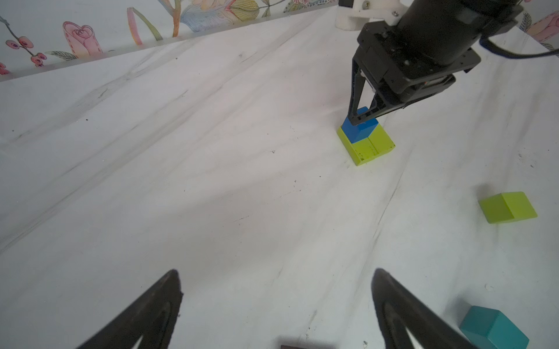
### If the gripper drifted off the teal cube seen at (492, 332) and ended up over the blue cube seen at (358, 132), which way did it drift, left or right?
Left

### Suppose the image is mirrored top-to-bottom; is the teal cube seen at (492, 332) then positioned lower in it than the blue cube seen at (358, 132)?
No

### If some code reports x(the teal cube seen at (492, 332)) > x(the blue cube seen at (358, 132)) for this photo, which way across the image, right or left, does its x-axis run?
Right

